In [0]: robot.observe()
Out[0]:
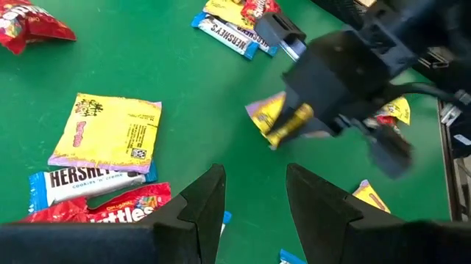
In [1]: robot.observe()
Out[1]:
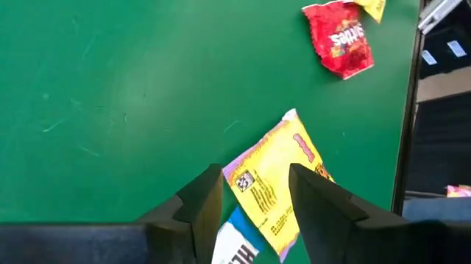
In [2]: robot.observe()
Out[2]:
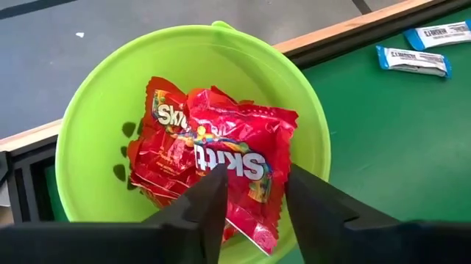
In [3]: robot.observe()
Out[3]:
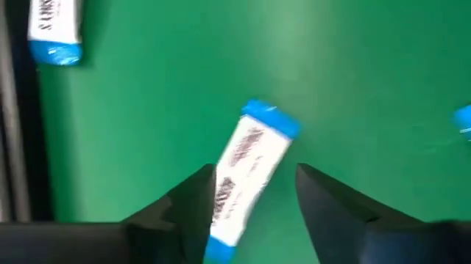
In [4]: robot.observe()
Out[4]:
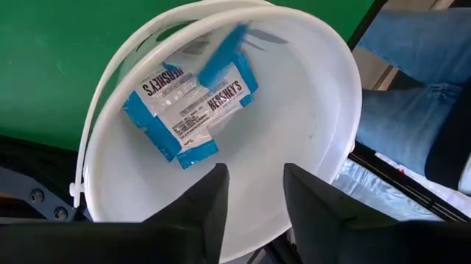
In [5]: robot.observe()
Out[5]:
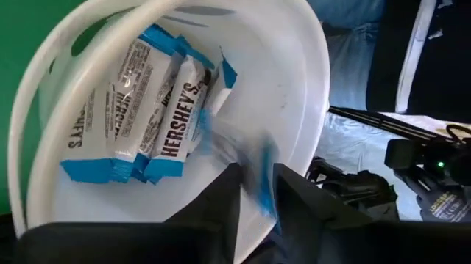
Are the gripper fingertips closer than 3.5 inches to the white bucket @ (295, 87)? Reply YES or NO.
YES
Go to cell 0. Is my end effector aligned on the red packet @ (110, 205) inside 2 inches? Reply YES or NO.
NO
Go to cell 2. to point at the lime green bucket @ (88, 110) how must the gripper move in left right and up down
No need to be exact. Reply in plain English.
The offset is 4 inches to the left and 1 inch up.
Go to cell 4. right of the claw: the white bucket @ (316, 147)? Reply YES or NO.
YES
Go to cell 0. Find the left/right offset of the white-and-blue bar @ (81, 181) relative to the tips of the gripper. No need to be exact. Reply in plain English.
Looks like 5 inches to the left.
